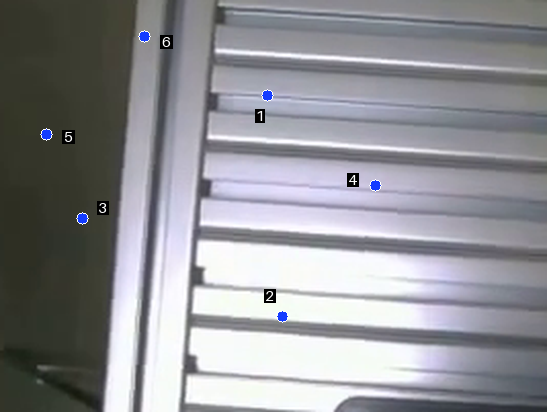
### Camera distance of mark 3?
1.25 m

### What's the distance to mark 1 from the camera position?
0.38 m

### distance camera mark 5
1.28 m

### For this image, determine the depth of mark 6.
0.39 m

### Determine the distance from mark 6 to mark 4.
0.13 m

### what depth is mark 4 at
0.36 m

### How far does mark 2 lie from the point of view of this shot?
0.36 m

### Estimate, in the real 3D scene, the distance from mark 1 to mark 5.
0.96 m

